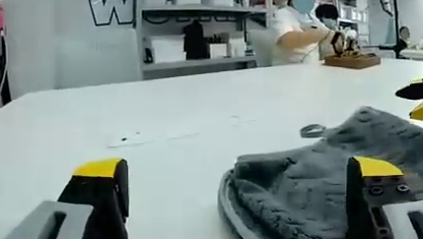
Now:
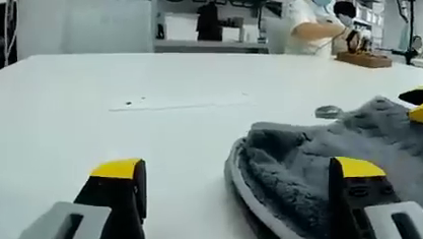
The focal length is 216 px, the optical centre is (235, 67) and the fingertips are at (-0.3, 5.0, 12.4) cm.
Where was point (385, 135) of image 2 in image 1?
[370, 147]
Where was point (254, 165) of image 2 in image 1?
[242, 195]
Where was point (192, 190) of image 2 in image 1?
[189, 220]
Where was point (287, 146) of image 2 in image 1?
[272, 173]
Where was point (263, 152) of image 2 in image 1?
[249, 182]
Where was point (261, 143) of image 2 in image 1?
[247, 174]
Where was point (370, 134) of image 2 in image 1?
[355, 148]
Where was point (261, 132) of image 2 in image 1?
[245, 165]
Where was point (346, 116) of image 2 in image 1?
[329, 133]
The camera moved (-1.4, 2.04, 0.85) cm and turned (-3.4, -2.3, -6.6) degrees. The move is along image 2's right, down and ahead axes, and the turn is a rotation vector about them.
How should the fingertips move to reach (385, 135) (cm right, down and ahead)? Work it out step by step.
Same point in image 1: (370, 147)
Lens distortion: too large to triangulate
Depth by eye ≈ 18.6 cm
Right of the camera ≈ 16.6 cm
Down from the camera ≈ 7.5 cm
From the fingertips = (right, down, depth) - fingertips = (16.6, 7.5, 18.6) - (-0.3, 5.0, 12.4) = (16.9, 2.5, 6.2) cm
Would the fingertips close on that exact spot? no
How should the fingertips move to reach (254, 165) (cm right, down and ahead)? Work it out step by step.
Same point in image 1: (242, 195)
Lens distortion: too large to triangulate
Depth by eye ≈ 14.2 cm
Right of the camera ≈ 1.3 cm
Down from the camera ≈ 7.0 cm
From the fingertips = (right, down, depth) - fingertips = (1.3, 7.0, 14.2) - (-0.3, 5.0, 12.4) = (1.6, 2.0, 1.8) cm
Would the fingertips close on that exact spot? no
